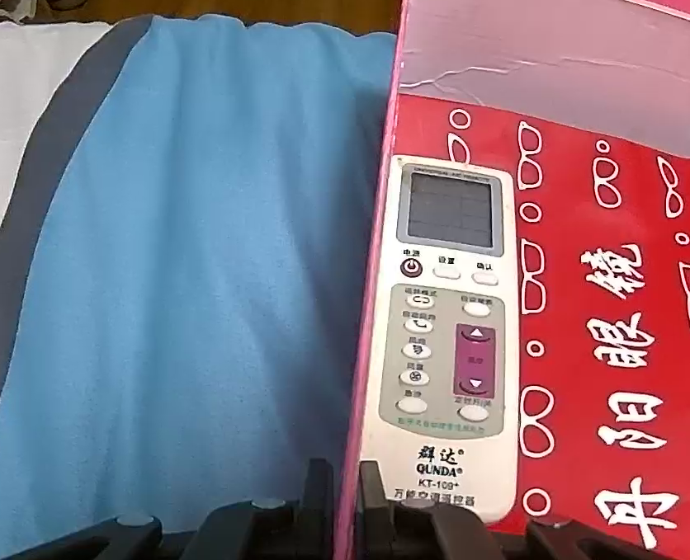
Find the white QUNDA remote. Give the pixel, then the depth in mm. 446,335, 212 mm
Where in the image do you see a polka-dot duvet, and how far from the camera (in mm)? no polka-dot duvet in view
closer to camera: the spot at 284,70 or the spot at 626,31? the spot at 626,31
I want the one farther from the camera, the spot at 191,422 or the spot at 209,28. the spot at 209,28
